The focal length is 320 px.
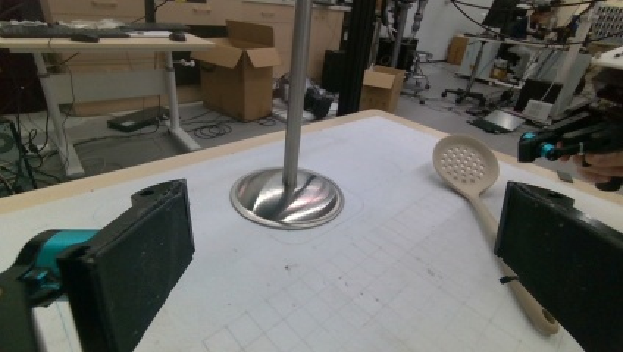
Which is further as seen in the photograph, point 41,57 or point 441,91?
point 441,91

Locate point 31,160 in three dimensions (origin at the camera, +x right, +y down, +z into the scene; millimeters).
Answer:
(-1408, -72, 1593)

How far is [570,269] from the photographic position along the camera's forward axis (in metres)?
0.06

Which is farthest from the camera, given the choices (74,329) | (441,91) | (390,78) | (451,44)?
(451,44)

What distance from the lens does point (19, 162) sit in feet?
4.36

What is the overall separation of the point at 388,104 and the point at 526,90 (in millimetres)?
1535

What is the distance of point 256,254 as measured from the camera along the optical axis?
32.0 centimetres

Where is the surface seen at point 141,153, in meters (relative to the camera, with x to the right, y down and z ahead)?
(-0.956, -0.123, 1.798)

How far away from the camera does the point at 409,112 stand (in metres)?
3.07

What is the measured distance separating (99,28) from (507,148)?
2.77 metres

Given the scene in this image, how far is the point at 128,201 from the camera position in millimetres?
375

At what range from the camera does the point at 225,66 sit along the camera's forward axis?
7.417 ft

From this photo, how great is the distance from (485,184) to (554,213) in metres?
0.47

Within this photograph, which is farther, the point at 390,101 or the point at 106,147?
the point at 390,101

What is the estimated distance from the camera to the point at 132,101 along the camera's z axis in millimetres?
2265

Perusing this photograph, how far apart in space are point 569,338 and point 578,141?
195mm

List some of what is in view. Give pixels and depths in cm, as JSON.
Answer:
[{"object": "spoon", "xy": [466, 166], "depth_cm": 50.0}]

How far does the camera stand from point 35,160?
160.4 centimetres
